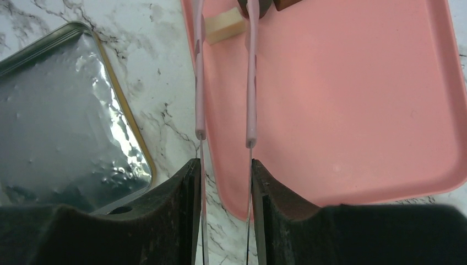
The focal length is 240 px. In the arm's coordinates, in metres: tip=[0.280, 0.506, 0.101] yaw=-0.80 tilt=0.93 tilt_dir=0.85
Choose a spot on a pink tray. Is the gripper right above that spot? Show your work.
Pink tray: pixel (362, 109)
Going straight down, the gripper lands at: (238, 158)
Gap right in the picture ≈ 0.113 m
Gap up in the picture ≈ 0.045 m
Picture right, in the arm's axes = (cos(yaw), sin(yaw)) = (cos(-0.80), sin(-0.80)) = (0.697, -0.717)
Picture up, in the arm's axes = (-sin(yaw), cos(yaw)) = (0.717, 0.697)
Move = gap right · picture right + gap up · picture up = 0.113 · (0.697, -0.717) + 0.045 · (0.717, 0.697) = (0.111, -0.050) m
Target = tip + move = (0.280, 0.506) + (0.111, -0.050) = (0.391, 0.456) m
Distance to move = √(0.111² + (-0.050)²) = 0.122 m
Lined up (within 0.02 m)? 0.122 ≥ 0.02, so no
